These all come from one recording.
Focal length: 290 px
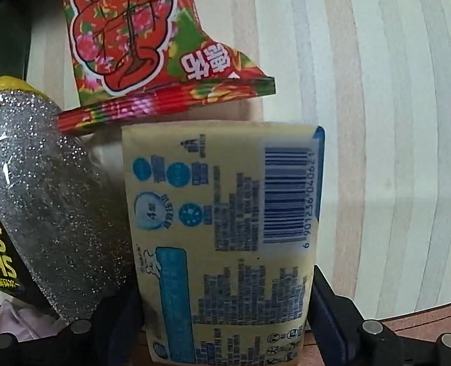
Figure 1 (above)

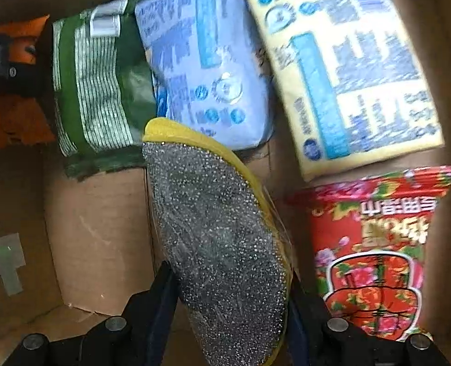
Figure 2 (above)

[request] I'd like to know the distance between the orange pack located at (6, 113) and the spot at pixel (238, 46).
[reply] 0.116 metres
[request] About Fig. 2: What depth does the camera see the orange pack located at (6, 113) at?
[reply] 0.101 metres
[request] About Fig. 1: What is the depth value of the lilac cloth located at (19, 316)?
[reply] 0.129 metres
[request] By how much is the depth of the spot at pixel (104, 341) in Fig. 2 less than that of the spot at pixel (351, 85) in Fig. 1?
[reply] 0.046 metres
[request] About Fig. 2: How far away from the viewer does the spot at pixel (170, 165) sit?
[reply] 0.095 metres
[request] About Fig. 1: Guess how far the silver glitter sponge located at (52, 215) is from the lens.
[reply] 0.104 metres
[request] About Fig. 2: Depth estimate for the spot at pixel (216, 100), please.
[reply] 0.130 metres
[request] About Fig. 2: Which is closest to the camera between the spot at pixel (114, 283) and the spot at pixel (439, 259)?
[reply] the spot at pixel (439, 259)
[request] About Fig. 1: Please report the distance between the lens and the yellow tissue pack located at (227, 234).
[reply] 0.083 metres
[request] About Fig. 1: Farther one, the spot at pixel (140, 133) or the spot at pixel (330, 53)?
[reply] the spot at pixel (330, 53)
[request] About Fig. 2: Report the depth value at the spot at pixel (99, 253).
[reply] 0.181 metres
